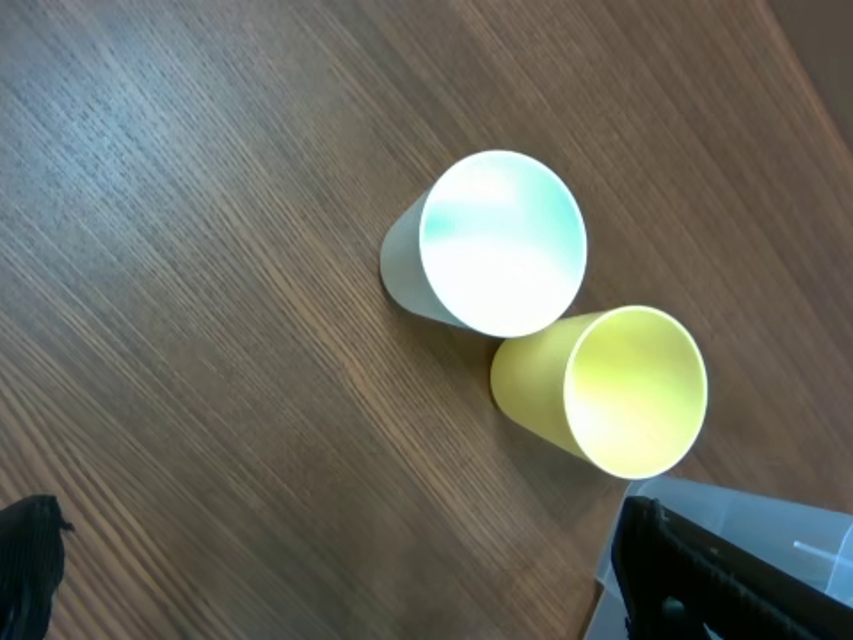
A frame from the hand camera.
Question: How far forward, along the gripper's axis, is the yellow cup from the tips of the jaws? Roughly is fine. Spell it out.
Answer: Eight inches.

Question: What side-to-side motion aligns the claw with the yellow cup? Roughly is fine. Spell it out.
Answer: Right five inches.

